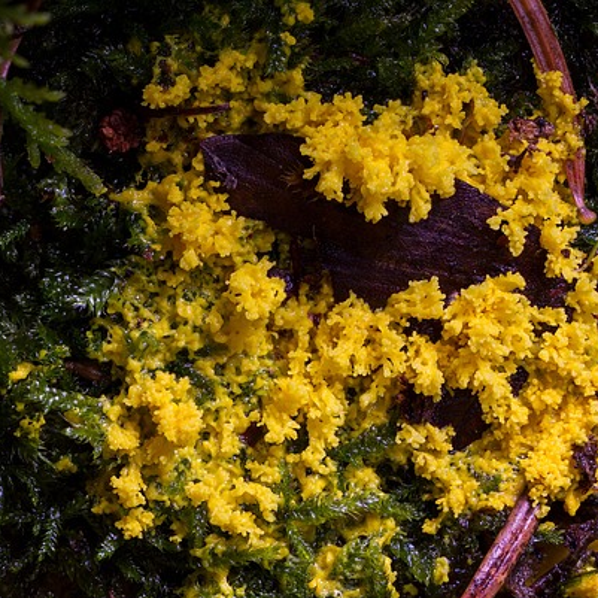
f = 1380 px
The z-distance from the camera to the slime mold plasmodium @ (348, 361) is 11 centimeters.
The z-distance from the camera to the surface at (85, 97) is 11 centimeters.
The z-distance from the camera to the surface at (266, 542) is 11 centimeters.
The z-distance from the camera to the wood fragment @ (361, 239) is 11 centimeters.
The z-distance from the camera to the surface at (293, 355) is 11 centimeters.
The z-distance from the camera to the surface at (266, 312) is 11 centimeters.
